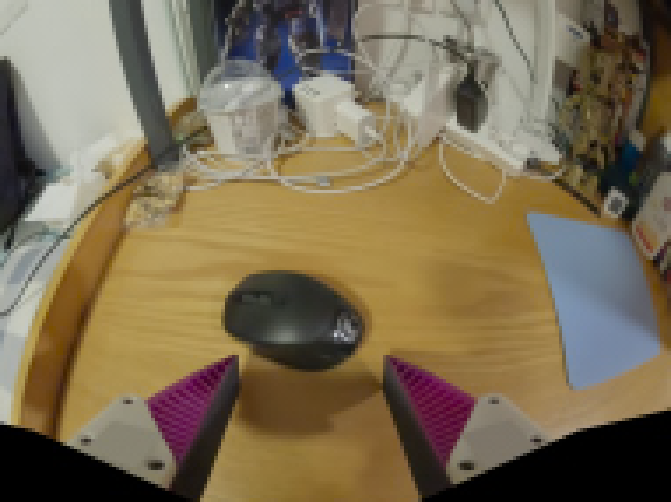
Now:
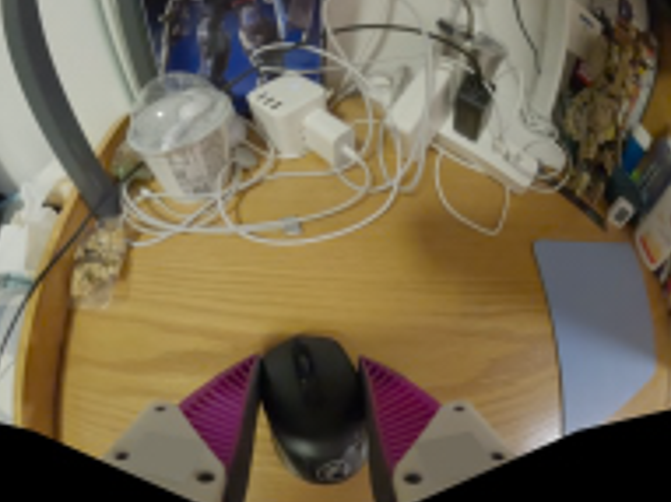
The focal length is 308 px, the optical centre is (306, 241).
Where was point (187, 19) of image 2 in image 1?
[248, 23]
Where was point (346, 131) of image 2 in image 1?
[368, 116]
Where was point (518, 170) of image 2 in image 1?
[511, 154]
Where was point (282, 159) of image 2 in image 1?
[317, 137]
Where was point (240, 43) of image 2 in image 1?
[289, 47]
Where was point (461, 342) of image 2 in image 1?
[460, 274]
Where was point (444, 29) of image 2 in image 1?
[448, 42]
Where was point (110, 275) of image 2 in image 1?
[166, 205]
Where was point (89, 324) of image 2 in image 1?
[138, 245]
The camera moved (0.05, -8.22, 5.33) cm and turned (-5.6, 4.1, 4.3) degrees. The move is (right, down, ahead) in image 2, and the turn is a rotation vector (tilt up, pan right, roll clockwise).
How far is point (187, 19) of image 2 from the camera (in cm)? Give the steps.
In image 1: (248, 23)
Lens distortion: too large to triangulate
Depth by eye: about 23.1 cm
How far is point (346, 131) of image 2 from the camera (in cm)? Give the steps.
In image 1: (368, 116)
Lens distortion: too large to triangulate
Depth by eye: about 26.1 cm
